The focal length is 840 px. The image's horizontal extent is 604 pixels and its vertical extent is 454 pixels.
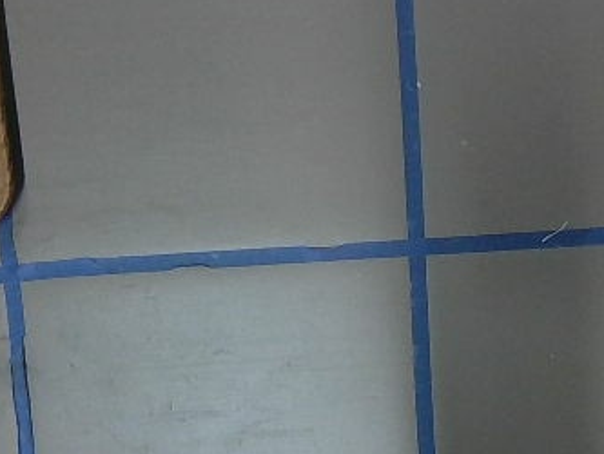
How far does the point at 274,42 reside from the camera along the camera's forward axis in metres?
0.49

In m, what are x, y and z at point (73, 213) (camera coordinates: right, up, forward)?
(-0.134, 0.007, 0.504)

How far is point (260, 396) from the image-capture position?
49.5cm

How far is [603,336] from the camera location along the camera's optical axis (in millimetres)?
477

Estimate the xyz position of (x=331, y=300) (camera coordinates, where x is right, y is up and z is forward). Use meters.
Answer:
(0.017, -0.043, 0.491)

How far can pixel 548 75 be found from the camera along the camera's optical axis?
0.48 m

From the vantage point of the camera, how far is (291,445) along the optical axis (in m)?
0.49

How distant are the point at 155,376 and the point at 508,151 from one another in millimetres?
246

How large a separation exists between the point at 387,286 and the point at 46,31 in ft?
0.80

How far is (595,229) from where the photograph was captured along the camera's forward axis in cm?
47.7

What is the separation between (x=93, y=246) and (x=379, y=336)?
177mm

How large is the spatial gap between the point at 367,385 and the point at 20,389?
208 millimetres

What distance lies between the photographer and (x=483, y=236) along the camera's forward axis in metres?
0.48

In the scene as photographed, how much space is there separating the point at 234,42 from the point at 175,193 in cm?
9.3

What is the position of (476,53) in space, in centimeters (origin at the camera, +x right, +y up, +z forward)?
(9.9, 9.8, 48.3)

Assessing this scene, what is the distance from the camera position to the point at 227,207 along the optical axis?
0.50m

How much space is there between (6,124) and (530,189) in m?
0.31

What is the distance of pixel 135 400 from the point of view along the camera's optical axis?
50.2cm
